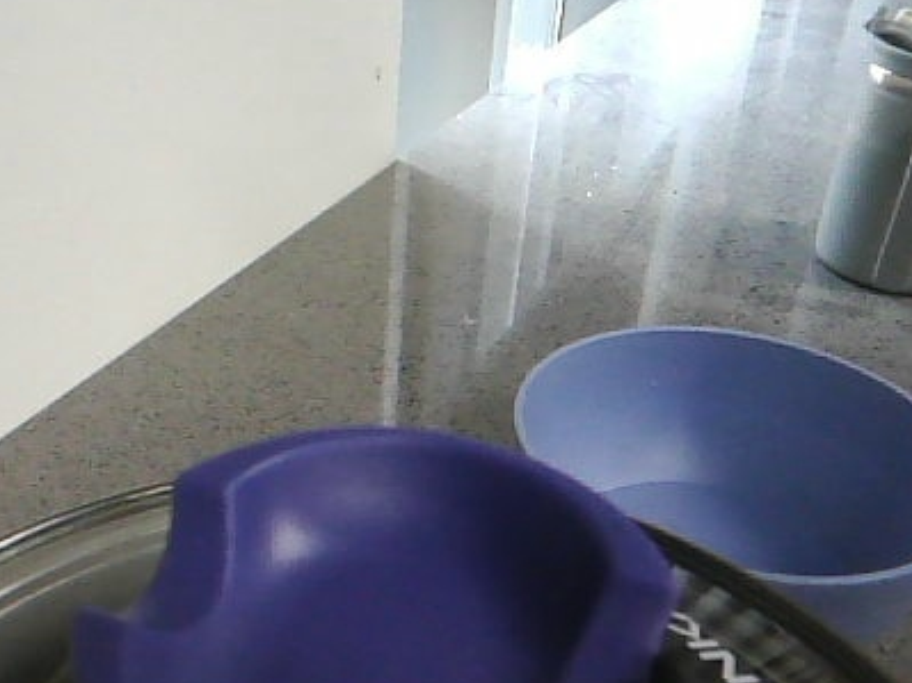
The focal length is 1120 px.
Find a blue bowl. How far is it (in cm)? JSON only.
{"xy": [376, 670], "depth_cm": 11.4}
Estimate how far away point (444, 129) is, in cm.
81.0
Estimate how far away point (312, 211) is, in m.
0.659
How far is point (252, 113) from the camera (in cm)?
56.6
